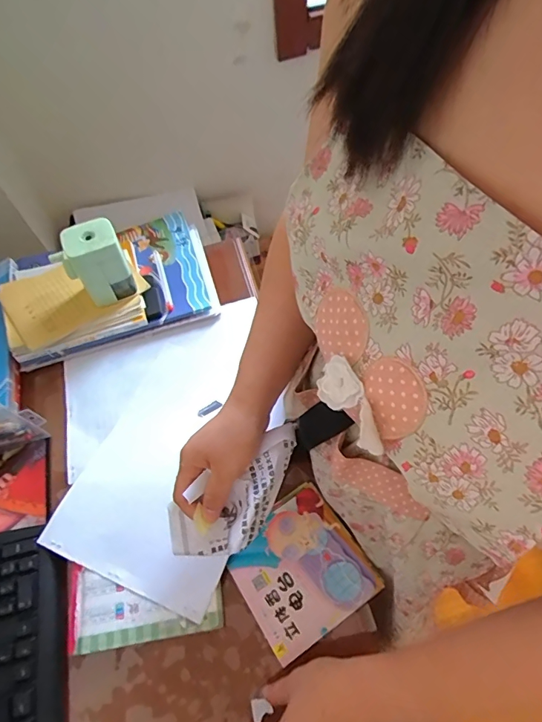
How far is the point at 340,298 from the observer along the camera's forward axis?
0.268 m

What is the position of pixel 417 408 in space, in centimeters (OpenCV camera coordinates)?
(7.9, 2.6, 23.1)

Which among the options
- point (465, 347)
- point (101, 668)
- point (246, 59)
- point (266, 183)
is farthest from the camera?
point (266, 183)

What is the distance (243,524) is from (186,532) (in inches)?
2.64

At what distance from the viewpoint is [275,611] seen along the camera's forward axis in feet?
1.477

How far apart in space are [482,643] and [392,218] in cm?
29.4

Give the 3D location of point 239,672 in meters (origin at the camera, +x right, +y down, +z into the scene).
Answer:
(-0.032, 0.317, 0.436)

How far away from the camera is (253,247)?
1143 mm

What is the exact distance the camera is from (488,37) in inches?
6.58

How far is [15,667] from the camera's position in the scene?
434 mm

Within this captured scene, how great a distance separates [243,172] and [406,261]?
1.007 m

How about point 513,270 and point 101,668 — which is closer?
point 513,270

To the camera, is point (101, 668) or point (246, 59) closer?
point (101, 668)

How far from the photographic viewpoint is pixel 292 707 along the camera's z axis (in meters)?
0.343

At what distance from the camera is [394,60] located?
180 millimetres

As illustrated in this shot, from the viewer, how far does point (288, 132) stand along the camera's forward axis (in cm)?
113.7

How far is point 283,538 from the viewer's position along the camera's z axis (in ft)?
1.591

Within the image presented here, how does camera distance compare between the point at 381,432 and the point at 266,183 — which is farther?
the point at 266,183

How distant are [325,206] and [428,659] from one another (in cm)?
32.6

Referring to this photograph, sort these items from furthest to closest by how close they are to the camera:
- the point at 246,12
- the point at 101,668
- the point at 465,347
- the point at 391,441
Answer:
1. the point at 246,12
2. the point at 101,668
3. the point at 391,441
4. the point at 465,347

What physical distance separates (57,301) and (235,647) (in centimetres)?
52.4

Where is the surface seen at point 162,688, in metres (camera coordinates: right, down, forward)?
(-0.111, 0.333, 0.436)

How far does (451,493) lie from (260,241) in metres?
1.015
